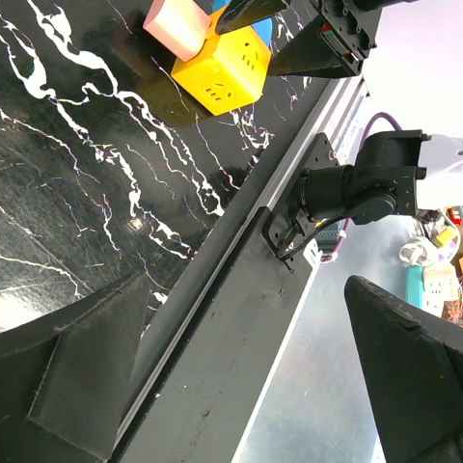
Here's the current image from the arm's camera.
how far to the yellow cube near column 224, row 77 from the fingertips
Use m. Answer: 0.225 metres.
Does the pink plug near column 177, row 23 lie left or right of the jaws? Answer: Left.
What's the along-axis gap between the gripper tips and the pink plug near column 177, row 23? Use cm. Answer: 23.1 centimetres.
